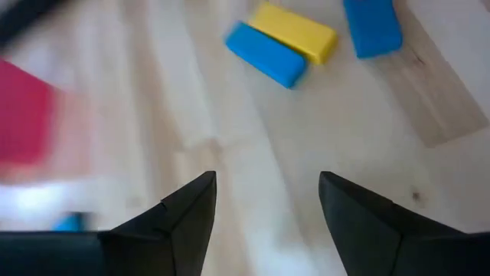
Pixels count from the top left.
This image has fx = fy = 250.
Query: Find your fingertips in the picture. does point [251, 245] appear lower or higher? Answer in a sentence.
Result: Point [251, 245] is lower in the picture.
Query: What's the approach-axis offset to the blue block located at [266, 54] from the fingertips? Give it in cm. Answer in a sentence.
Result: The axial distance from the jaws to the blue block located at [266, 54] is 11.8 cm.
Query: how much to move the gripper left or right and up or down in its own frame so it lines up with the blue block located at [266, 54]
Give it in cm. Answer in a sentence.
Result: The alignment correction needed for the blue block located at [266, 54] in the gripper frame is 0.5 cm right and 5.3 cm up.
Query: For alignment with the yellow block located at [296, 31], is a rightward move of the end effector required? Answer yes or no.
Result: Yes.
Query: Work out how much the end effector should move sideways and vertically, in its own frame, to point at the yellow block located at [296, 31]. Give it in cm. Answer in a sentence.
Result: The alignment correction needed for the yellow block located at [296, 31] in the gripper frame is 2.9 cm right and 6.9 cm up.
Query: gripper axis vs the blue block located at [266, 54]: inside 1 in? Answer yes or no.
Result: No.
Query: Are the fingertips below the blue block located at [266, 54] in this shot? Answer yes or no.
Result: Yes.
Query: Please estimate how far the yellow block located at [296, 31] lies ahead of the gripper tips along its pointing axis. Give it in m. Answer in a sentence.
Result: In the pointing direction, the distance still to close between the jaws and the yellow block located at [296, 31] is 0.117 m.
